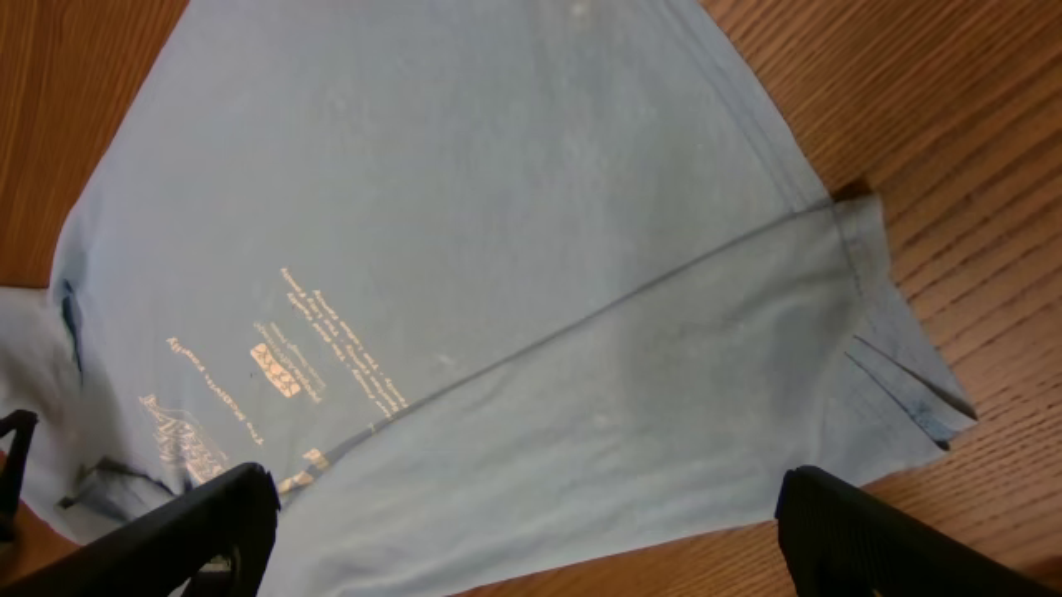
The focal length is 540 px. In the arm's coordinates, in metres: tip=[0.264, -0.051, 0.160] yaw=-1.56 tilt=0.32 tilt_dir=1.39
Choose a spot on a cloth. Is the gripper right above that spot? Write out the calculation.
Cloth: pixel (470, 276)
Spot straight below the gripper: (645, 246)
Offset right in the image ~ -0.088 m
Offset up in the image ~ -0.024 m
Image right, in the arm's axes = (cos(yaw), sin(yaw)) = (cos(-1.56), sin(-1.56)) = (0.011, -1.000)
Image up, in the arm's axes = (-sin(yaw), cos(yaw)) = (1.000, 0.011)
Move = offset right * image right + offset up * image up = -0.088 * (0.011, -1.000) + (-0.024) * (1.000, 0.011) = (-0.025, 0.088) m
Target = tip + move = (0.264, -0.051) + (-0.025, 0.088) = (0.239, 0.037) m
Distance to move = sqrt((-0.025)**2 + 0.088**2) = 0.091 m
Lined up (within 0.02 m)? 0.091 >= 0.02, so no
